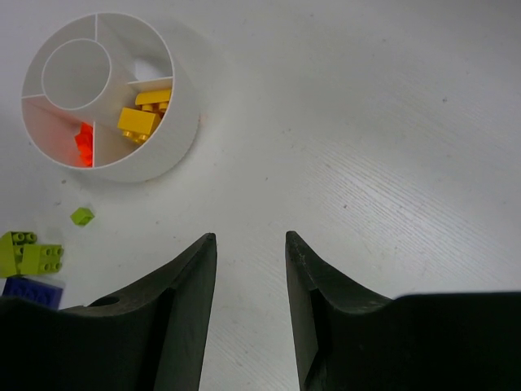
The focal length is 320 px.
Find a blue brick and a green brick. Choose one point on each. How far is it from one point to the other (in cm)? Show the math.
Blue brick: at (42, 293), depth ≈ 34.5 cm
Green brick: at (42, 258), depth ≈ 33.3 cm
Gap in the image plane ≈ 4.1 cm
Depth gap = 34.5 − 33.3 = 1.2 cm
Total distance = √(gap in the image plane² + depth gap²) = √(4.1² + 1.2²) = 4.3 cm
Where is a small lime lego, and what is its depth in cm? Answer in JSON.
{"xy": [82, 216], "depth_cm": 34.5}
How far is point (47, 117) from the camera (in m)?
0.302
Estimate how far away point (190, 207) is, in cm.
34.6
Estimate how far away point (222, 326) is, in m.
0.324
